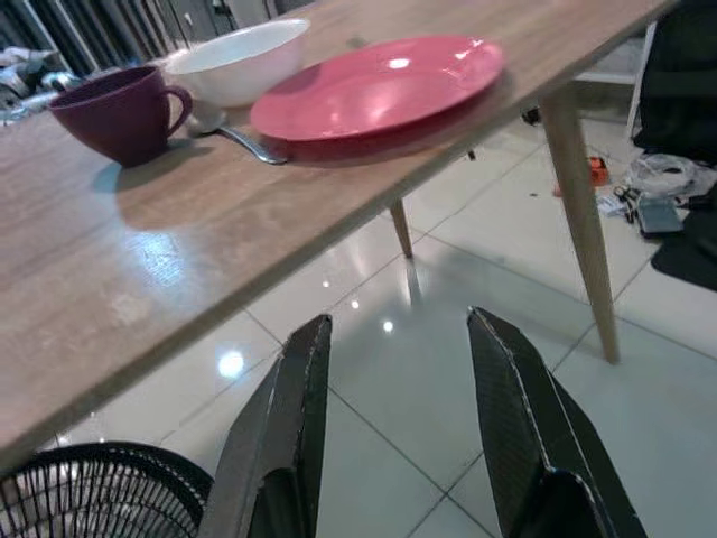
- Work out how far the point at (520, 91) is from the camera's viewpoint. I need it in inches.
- about 12.7 in
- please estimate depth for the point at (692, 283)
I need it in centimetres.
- about 101.2 cm
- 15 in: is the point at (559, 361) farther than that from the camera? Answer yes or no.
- yes
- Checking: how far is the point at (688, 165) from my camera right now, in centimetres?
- about 131.0 cm
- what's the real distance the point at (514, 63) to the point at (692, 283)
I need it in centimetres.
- about 91.4 cm
